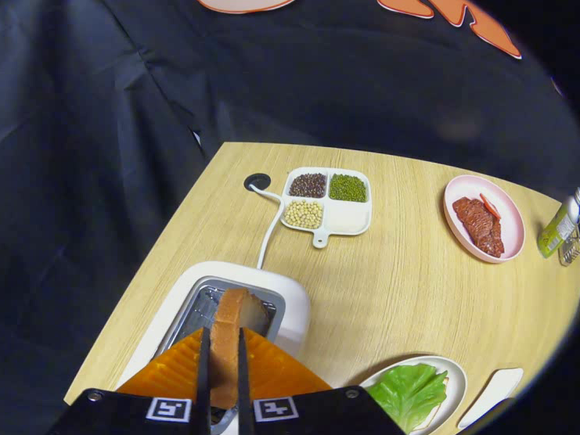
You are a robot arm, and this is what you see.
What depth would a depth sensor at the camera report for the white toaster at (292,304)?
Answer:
18.4 cm
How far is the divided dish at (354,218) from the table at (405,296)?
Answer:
16.9 cm
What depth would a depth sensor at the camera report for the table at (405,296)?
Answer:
34.1 cm
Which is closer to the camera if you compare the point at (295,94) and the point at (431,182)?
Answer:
the point at (431,182)
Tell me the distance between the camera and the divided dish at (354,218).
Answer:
42.7 cm
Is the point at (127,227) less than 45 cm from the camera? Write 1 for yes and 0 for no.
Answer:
0
